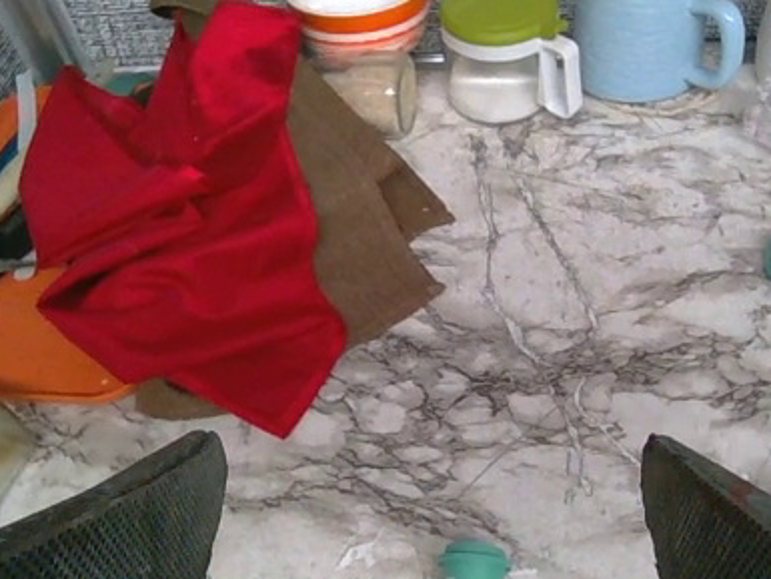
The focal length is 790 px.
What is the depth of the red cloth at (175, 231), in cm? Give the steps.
Real size ~ 17.9 cm
Edges: (39, 253), (314, 210)
Size in pixels = sqrt((314 - 39)**2 + (253 - 210)**2) = 278 px
Distance = focal length * real size / size in pixels = 790 * 17.9 / 278 = 50.9 cm
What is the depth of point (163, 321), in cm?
45.1
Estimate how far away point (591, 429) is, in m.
0.442
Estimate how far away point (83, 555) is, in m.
0.092
